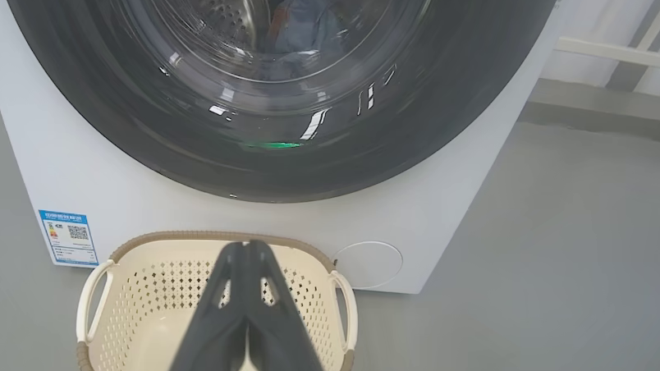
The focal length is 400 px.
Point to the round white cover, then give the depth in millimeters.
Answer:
(372, 264), 594 millimeters

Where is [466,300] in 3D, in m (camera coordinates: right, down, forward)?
(0.217, 0.185, 0.691)

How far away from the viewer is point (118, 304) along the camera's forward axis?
0.446 metres

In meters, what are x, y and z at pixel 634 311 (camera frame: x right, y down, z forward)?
(0.509, 0.213, 0.752)

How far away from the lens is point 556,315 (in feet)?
2.312

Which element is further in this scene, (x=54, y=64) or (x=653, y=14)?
(x=653, y=14)

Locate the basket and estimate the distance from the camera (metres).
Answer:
[140,287], 0.486 metres

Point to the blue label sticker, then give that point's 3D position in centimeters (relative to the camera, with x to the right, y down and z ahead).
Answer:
[68, 238], at (-35.9, 7.5, 50.0)

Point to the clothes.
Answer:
[307, 17]

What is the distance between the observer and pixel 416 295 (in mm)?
673

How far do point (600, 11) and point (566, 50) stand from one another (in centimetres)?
13.4

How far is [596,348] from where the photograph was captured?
66.7 centimetres

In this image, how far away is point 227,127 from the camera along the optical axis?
1.336 feet

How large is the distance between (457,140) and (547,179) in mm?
725

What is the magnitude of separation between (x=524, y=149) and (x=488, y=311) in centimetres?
66.1

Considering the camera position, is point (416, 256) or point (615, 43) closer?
point (416, 256)

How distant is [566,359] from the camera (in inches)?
25.07

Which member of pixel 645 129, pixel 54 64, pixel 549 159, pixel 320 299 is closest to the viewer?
pixel 54 64

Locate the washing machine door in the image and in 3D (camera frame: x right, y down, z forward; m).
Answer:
(471, 59), at (0.124, -0.111, 0.375)

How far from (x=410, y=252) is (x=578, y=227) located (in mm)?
535

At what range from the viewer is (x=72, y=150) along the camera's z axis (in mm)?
416

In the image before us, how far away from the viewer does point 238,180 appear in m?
0.423
